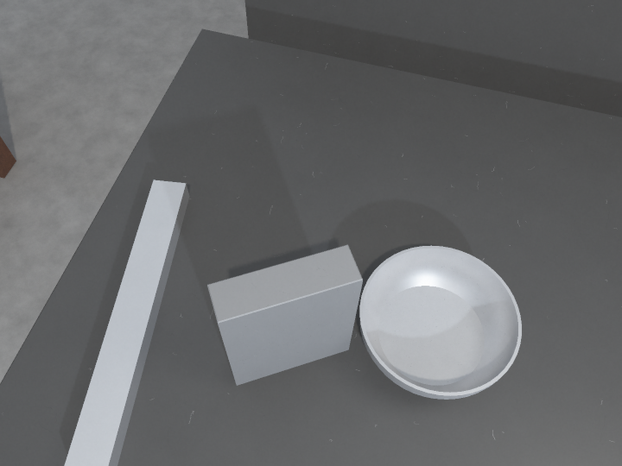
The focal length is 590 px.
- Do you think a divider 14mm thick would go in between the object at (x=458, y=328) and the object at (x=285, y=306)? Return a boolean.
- false
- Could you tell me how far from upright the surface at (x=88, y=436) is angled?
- 90°
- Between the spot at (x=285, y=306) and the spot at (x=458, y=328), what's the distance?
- 204mm
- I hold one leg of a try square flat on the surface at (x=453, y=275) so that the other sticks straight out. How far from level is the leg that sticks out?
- 33°
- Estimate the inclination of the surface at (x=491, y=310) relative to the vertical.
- 34°
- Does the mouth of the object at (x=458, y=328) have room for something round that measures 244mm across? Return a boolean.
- false
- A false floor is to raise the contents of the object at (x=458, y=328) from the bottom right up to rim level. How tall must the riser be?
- 41mm
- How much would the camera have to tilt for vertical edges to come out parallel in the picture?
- 59°
